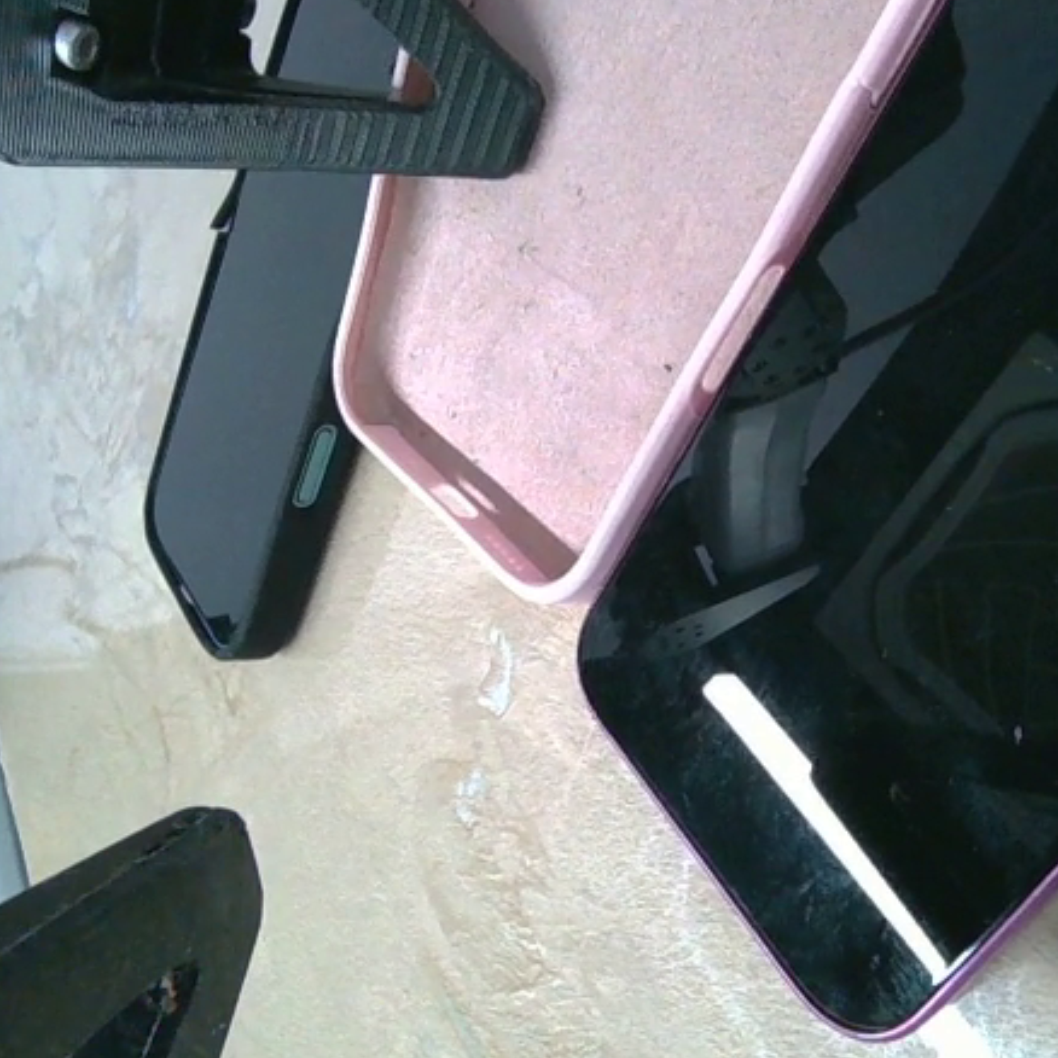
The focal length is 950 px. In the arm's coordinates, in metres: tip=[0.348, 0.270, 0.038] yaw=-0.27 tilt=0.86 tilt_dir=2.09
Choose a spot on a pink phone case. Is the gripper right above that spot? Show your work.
Pink phone case: at (532, 373)
Where the gripper would land: (808, 829)
Gap right in the picture ≈ -0.056 m
Gap up in the picture ≈ 0.067 m
Picture right, in the arm's axes = (cos(yaw), sin(yaw)) = (cos(-0.27), sin(-0.27)) = (0.964, -0.267)
Picture up, in the arm's axes = (-sin(yaw), cos(yaw)) = (0.267, 0.964)
Move = gap right × picture right + gap up × picture up = -0.056 × (0.964, -0.267) + 0.067 × (0.267, 0.964) = (-0.036, 0.080) m
Target = tip + move = (0.348, 0.270) + (-0.036, 0.080) = (0.312, 0.350) m
Distance to move = √((-0.036)² + 0.080²) = 0.088 m
Lined up (within 0.02 m)? 0.088 ≥ 0.02, so no
